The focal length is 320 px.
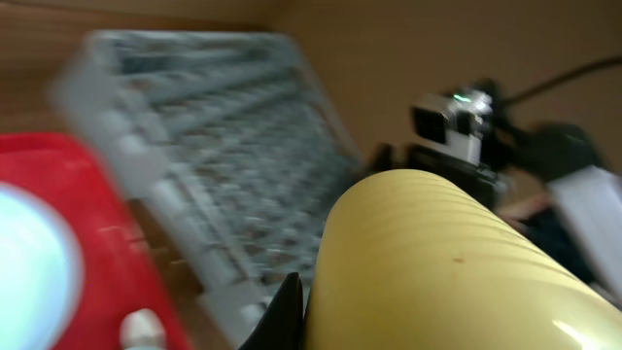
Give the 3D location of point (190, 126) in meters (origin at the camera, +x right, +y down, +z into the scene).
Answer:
(-0.189, -0.077, 0.492)

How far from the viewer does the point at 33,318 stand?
0.905 feet

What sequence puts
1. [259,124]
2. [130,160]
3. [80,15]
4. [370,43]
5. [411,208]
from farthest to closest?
[370,43], [259,124], [80,15], [130,160], [411,208]

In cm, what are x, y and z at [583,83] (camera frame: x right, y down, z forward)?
(55.5, -18.9, 63.6)

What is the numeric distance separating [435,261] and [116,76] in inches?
16.75

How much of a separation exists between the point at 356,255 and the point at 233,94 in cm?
57.8

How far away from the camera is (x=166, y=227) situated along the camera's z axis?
38.2 cm

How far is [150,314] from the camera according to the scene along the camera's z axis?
0.351 m

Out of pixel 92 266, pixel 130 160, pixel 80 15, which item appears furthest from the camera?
pixel 80 15

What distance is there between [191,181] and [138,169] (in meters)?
0.066

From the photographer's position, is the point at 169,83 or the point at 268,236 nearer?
the point at 169,83

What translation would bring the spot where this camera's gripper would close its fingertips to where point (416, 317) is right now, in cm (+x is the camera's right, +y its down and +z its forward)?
(1.9, -0.9, -4.1)

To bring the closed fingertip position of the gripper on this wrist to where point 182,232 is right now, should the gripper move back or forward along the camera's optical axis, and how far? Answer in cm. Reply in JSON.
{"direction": "forward", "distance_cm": 28.2}

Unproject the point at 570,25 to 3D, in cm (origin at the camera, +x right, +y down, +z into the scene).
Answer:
(51.8, -30.1, 62.5)

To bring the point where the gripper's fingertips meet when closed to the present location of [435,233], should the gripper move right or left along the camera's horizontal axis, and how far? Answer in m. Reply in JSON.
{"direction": "right", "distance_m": 0.028}

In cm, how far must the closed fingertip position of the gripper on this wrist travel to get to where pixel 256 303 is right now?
32.6

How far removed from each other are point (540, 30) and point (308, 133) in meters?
0.533

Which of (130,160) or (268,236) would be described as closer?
(130,160)

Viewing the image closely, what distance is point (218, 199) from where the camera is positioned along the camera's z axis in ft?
1.577

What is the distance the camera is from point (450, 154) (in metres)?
0.326

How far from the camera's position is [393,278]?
0.062 meters

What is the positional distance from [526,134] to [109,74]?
0.458 metres

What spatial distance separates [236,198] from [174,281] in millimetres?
160

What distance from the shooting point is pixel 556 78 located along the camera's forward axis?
647 mm

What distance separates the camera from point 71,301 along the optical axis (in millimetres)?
303

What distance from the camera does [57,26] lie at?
40.1 cm

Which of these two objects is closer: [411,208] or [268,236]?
[411,208]
